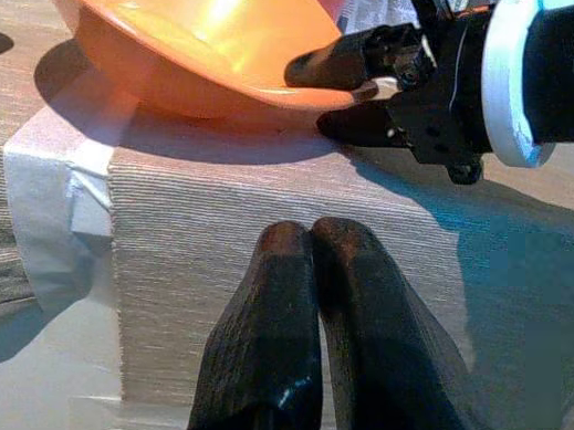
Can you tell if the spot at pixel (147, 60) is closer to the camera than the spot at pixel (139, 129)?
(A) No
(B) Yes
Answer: B
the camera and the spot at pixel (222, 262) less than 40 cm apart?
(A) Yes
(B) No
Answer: A
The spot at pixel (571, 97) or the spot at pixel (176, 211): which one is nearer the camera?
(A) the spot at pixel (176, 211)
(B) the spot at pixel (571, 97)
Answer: B
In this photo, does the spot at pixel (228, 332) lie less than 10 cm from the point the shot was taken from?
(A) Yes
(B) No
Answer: A
